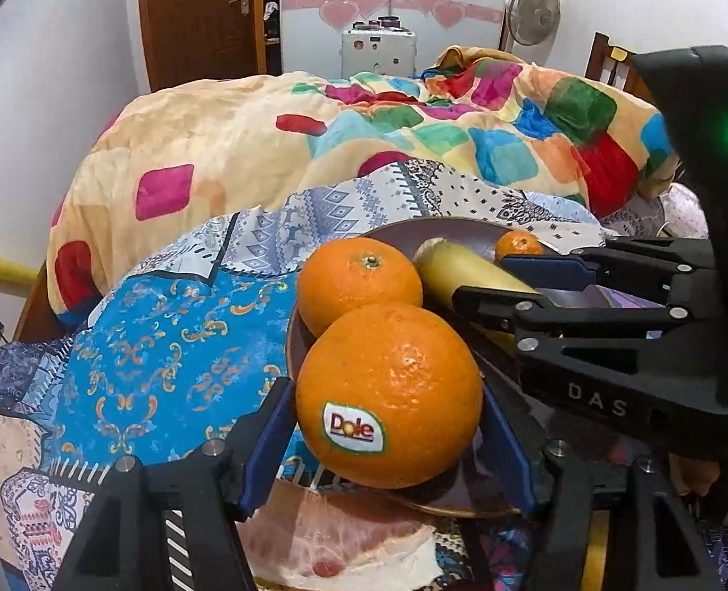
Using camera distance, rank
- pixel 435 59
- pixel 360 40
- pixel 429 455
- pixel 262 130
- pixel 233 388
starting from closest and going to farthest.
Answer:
pixel 429 455 < pixel 233 388 < pixel 262 130 < pixel 360 40 < pixel 435 59

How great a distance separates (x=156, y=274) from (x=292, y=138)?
0.865 feet

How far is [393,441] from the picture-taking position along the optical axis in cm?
7.8

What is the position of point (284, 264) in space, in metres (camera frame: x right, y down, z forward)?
(-0.084, -0.033, 0.336)

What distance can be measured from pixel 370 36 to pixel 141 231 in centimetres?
141.5

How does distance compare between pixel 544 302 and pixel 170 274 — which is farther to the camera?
pixel 170 274

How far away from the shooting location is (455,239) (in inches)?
8.76

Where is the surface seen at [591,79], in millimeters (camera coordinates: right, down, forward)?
(1072, -1062, 1029)

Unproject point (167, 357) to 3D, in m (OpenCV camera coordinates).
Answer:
(-0.119, 0.037, 0.170)

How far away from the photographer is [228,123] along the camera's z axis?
46.8 centimetres

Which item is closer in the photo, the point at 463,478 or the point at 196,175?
the point at 463,478

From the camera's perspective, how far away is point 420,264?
0.604ft

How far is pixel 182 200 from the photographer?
0.356 metres

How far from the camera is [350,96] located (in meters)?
0.691

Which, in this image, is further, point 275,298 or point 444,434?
point 275,298

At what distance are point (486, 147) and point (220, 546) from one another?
0.548m

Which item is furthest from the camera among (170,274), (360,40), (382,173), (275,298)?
(360,40)

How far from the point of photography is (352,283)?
0.142 m

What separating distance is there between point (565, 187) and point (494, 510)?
496mm

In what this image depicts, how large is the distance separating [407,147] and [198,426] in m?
0.414

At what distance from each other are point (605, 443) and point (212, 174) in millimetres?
462

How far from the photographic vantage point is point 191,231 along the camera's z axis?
0.336 metres

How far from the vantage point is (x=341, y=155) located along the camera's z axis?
1.156ft
